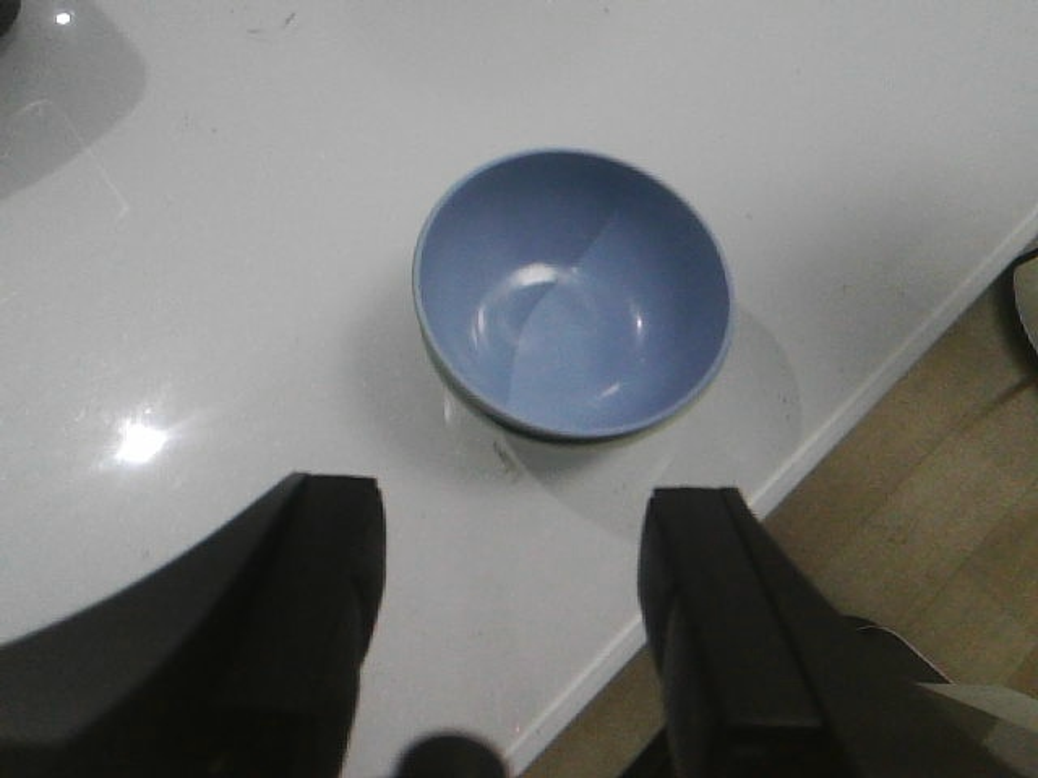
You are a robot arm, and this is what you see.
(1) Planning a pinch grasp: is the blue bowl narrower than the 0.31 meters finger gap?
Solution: yep
